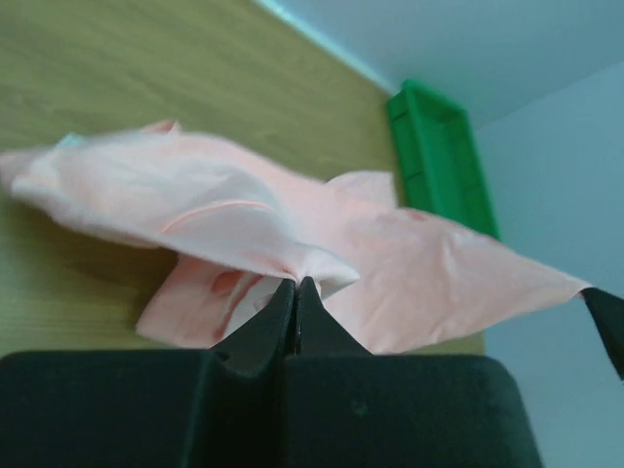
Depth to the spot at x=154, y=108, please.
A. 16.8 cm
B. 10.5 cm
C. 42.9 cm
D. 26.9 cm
C. 42.9 cm
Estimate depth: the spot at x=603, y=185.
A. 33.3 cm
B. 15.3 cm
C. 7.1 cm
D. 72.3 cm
D. 72.3 cm
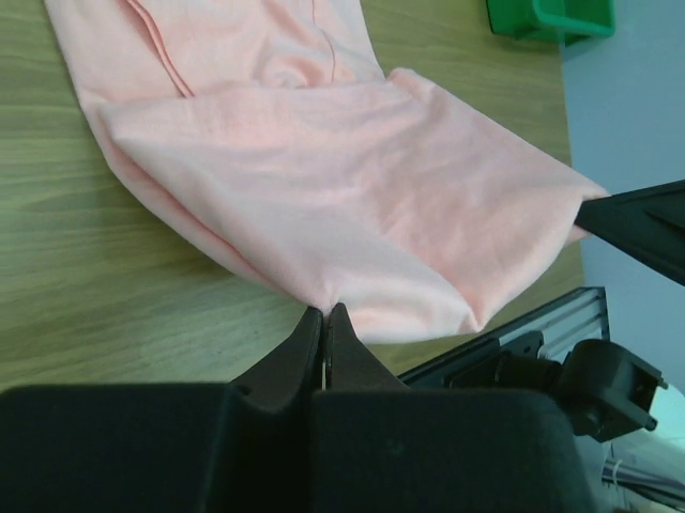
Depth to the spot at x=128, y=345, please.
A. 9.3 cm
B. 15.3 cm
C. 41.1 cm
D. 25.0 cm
D. 25.0 cm
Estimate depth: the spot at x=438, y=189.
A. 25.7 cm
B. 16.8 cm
A. 25.7 cm
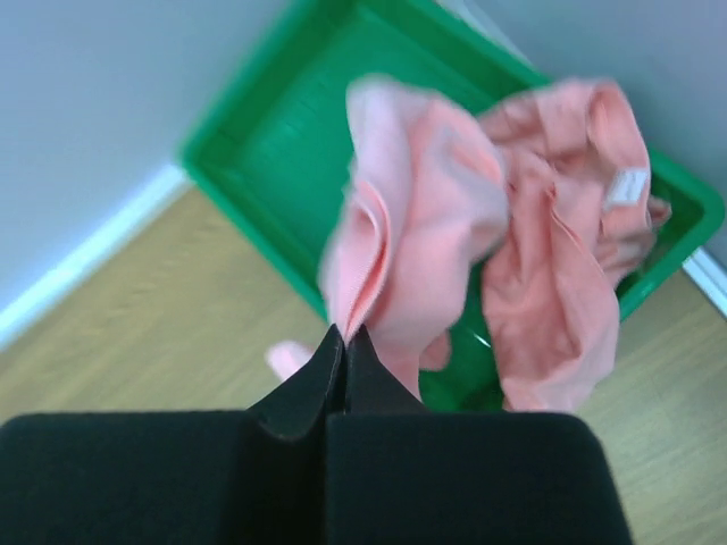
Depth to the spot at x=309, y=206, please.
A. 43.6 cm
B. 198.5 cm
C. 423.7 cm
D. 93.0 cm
A. 43.6 cm
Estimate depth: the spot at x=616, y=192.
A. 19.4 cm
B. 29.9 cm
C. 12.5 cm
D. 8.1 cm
B. 29.9 cm
